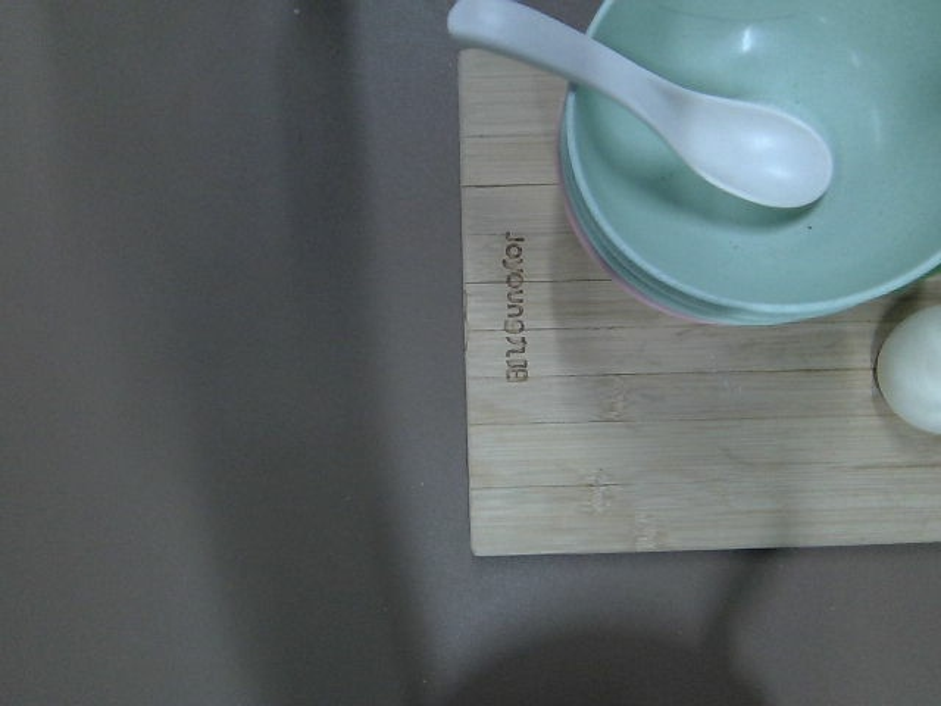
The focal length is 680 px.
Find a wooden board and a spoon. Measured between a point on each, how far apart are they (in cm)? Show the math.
Wooden board: at (655, 433), depth ≈ 33.1 cm
Spoon: at (753, 150), depth ≈ 25.6 cm
Gap in the image plane ≈ 11.7 cm
Depth gap = 33.1 - 25.6 = 7.5 cm
Total distance = sqrt(gap in the image plane^2 + depth gap^2) = sqrt(11.7^2 + 7.5^2) = 13.9 cm
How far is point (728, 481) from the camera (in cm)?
33.3
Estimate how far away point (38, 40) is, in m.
0.328
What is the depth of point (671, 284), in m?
0.219
